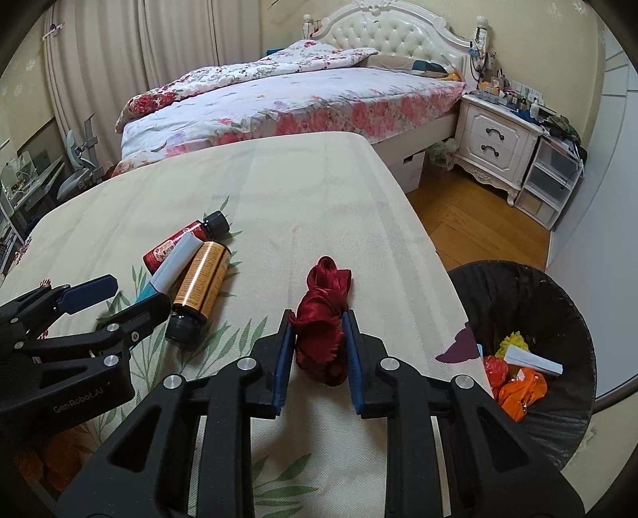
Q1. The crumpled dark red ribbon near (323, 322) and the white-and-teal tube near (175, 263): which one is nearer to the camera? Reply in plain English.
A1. The crumpled dark red ribbon, by the look of it.

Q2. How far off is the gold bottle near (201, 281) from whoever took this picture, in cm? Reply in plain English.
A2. About 13.4 cm from the camera.

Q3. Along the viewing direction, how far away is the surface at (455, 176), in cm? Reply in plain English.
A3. It's about 137.1 cm away.

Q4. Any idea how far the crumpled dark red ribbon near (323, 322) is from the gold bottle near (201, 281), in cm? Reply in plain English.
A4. My estimate is 8.0 cm.

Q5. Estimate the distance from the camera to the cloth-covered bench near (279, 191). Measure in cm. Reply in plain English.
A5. Looks like 21.9 cm.

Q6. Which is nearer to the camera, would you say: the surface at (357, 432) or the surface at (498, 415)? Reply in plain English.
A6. The surface at (498, 415) is the nearer one.

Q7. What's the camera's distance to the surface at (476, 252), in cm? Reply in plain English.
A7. It's about 96.1 cm away.

